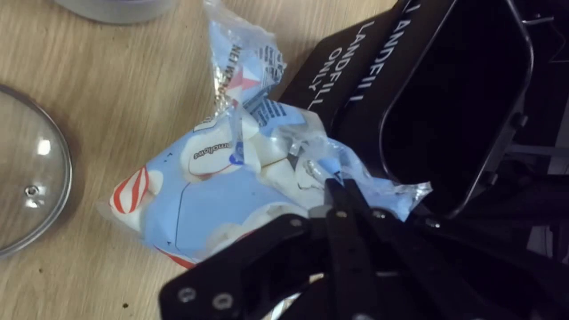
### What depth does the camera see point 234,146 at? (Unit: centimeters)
18.4 centimetres

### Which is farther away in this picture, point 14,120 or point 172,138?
Point 172,138

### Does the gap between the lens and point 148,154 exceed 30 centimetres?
Yes

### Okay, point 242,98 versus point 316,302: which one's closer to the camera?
Point 316,302

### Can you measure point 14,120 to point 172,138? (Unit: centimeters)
13.8 centimetres

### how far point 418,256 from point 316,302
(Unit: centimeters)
3.3 centimetres

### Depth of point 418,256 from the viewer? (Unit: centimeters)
9.5 centimetres

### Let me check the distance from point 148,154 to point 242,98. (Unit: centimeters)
21.4 centimetres

